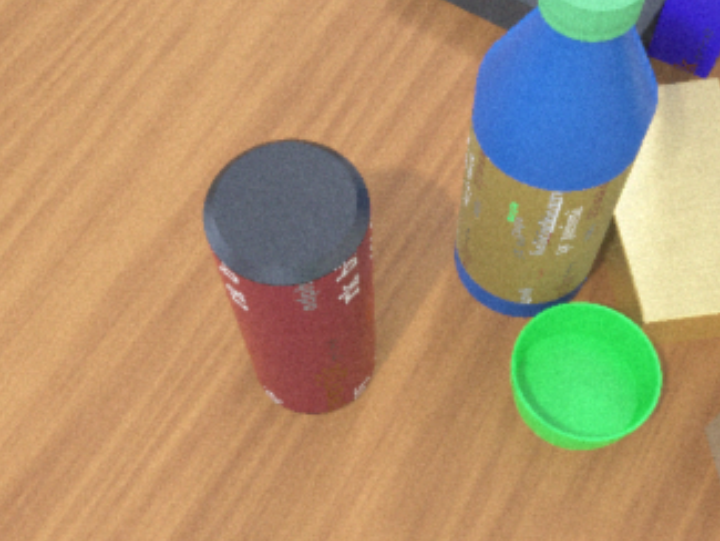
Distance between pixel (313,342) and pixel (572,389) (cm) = 13
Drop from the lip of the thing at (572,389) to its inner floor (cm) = 2
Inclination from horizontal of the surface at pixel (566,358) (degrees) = 0
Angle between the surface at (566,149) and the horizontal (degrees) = 65
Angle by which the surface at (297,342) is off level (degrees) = 90
